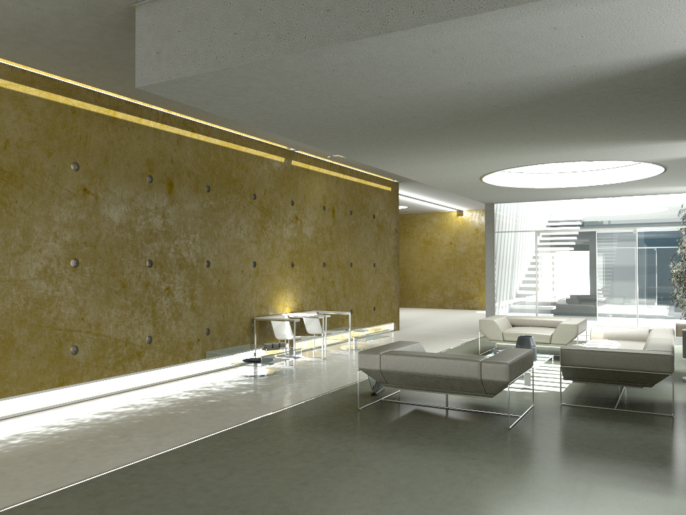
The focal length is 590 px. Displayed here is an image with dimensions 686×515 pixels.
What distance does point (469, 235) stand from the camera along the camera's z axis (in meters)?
19.6

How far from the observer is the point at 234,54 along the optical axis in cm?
386

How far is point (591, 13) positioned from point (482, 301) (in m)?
16.9

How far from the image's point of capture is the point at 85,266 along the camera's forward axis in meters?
6.26

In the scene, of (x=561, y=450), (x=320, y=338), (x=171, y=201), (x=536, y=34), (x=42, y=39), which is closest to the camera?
(x=536, y=34)

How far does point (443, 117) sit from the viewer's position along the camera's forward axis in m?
5.18

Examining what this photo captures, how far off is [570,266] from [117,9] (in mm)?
9380

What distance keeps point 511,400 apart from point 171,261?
4286mm

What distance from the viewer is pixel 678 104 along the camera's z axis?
480cm

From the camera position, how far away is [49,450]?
4560mm

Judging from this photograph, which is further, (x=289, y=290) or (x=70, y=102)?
(x=289, y=290)

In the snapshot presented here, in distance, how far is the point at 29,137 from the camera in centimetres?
573

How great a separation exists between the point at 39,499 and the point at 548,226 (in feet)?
33.1

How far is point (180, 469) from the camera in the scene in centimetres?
411

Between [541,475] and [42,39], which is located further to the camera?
[42,39]

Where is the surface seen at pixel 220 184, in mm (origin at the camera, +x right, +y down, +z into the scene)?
(-1682, -1003, 8126)

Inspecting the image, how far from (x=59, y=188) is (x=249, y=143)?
10.6 ft

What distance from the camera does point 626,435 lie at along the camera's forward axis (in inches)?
194

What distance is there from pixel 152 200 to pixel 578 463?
531cm

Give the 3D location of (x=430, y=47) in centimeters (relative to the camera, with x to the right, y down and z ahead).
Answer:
(52, -125, 353)

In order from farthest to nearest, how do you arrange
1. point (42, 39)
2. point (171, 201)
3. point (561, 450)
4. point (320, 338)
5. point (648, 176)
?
point (320, 338) → point (648, 176) → point (171, 201) → point (42, 39) → point (561, 450)

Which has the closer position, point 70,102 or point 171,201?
point 70,102

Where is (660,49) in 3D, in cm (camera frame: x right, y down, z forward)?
(192, -125, 358)
